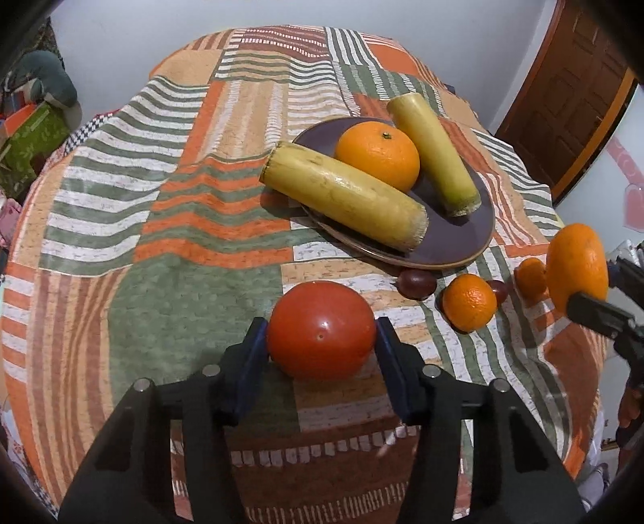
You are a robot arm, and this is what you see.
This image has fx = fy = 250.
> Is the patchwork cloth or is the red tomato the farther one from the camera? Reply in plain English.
The patchwork cloth, I'd say.
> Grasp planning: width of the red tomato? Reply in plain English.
roughly 4.8 centimetres
